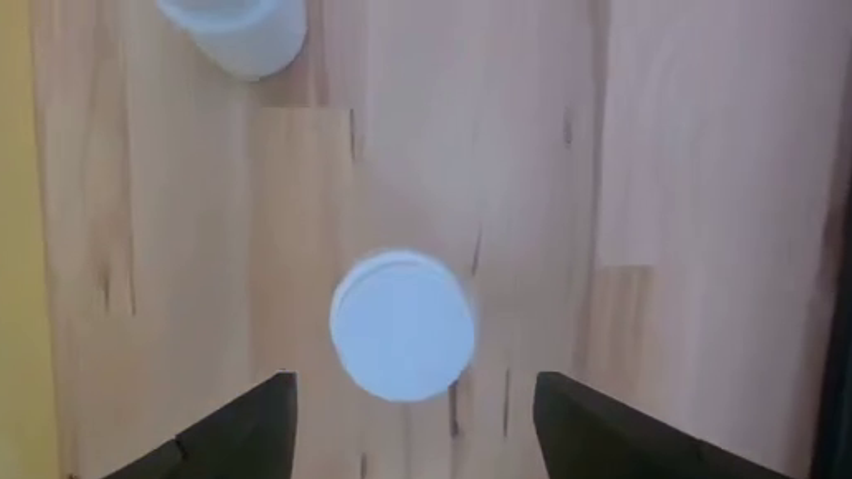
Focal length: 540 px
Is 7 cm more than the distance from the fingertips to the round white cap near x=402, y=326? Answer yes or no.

yes

